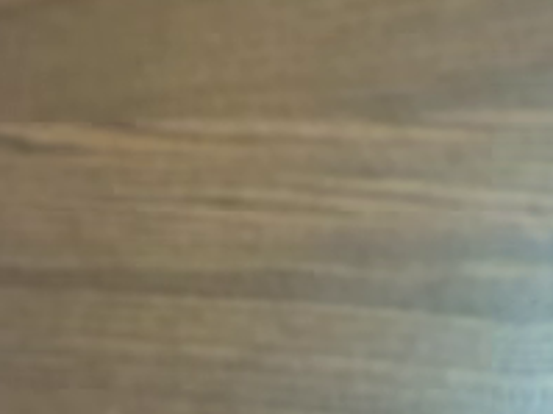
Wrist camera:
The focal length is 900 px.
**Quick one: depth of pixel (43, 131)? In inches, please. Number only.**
18.8

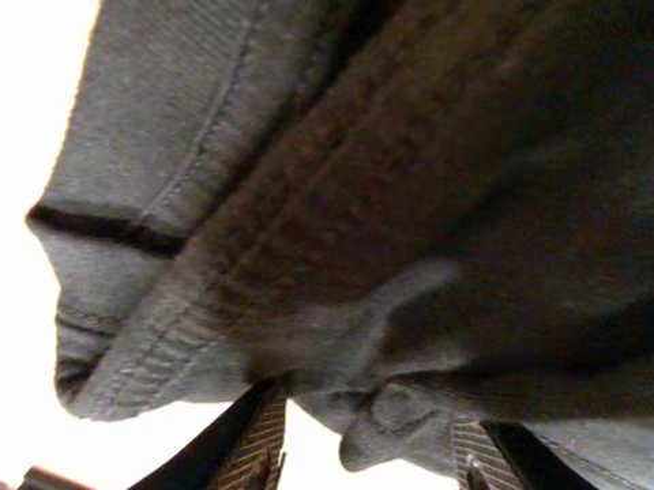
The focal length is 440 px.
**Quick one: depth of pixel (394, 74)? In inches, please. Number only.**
2.3

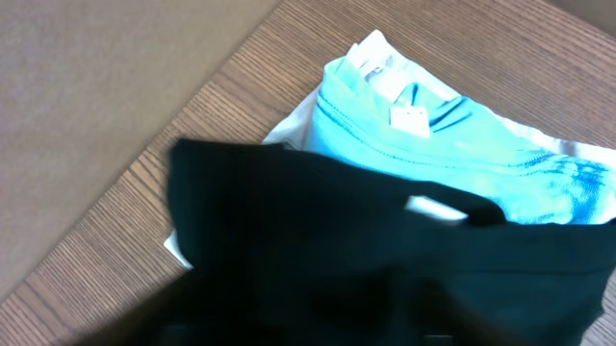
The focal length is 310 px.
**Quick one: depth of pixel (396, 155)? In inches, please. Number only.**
8.7

